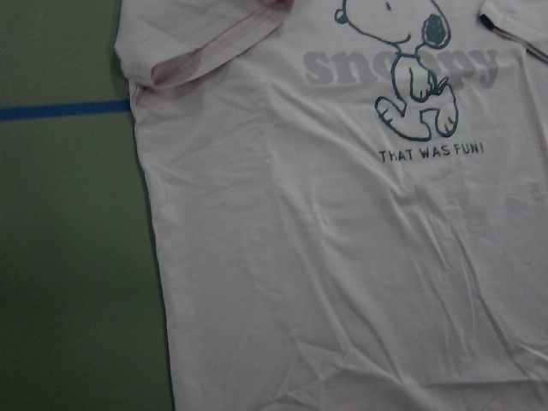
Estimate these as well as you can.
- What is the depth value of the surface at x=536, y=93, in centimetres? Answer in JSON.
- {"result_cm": 39.8}
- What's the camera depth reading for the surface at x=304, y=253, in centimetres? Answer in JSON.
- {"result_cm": 30.9}
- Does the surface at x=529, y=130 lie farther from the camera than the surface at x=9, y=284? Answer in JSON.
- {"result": true}
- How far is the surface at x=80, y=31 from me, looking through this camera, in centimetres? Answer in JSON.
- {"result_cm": 30.6}
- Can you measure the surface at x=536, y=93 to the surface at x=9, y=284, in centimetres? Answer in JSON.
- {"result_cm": 48.7}
